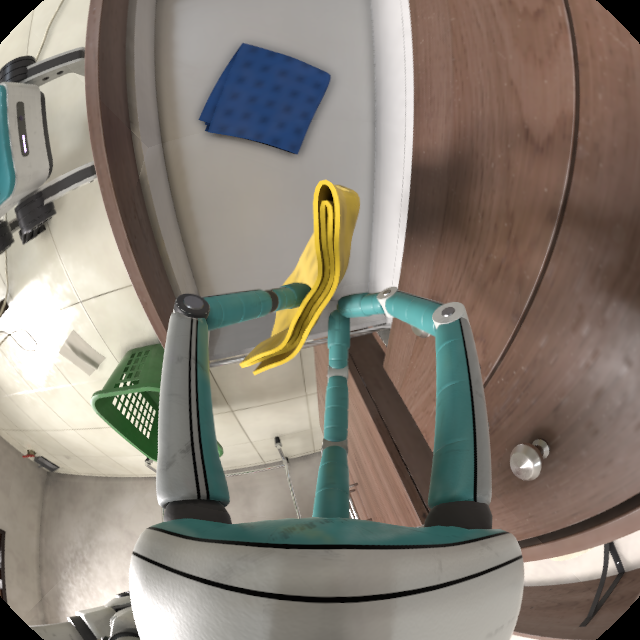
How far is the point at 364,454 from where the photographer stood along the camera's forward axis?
1.772 feet

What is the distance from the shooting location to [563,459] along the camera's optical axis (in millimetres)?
112

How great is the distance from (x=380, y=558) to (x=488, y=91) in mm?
257

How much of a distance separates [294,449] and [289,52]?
6.553 feet

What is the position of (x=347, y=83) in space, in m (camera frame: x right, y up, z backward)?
(0.045, 0.385, -0.286)

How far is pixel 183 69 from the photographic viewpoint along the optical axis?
0.675ft

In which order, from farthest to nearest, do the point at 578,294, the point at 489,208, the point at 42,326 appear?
the point at 42,326, the point at 489,208, the point at 578,294

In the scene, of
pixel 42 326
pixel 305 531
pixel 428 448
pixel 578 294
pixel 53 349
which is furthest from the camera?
pixel 53 349

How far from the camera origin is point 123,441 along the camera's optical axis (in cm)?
116.9

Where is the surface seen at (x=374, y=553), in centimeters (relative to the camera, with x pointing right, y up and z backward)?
(0.6, -2.5, -1.9)

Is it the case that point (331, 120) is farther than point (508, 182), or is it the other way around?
point (331, 120)

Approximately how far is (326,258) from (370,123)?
37.2cm

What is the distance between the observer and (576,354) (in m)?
0.109

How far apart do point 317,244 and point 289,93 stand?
0.333 metres

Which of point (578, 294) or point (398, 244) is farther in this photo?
point (398, 244)

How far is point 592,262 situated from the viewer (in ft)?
0.288

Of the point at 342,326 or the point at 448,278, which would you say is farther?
the point at 448,278

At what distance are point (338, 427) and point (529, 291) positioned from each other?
0.554ft

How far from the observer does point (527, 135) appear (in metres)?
0.101

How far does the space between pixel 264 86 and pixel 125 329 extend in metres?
0.910

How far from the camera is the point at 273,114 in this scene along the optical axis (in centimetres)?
29.1

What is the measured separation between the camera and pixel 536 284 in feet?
0.454

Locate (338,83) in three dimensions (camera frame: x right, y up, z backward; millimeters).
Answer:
(30, 381, -284)
